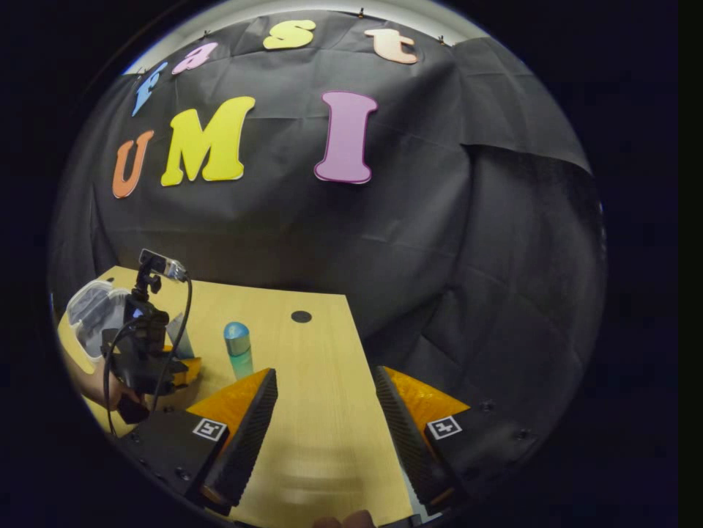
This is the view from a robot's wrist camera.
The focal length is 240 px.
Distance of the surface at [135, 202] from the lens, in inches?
Roughly 22.2 inches.

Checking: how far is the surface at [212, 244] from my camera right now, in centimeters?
Close to 68.3 centimeters.

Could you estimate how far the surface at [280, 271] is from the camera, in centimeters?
Approximately 75.1 centimeters.

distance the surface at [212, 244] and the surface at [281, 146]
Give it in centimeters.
Estimated: 41.0 centimeters.

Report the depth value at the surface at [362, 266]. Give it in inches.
Somewhere near 30.8 inches.

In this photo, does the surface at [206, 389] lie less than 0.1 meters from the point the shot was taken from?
No.

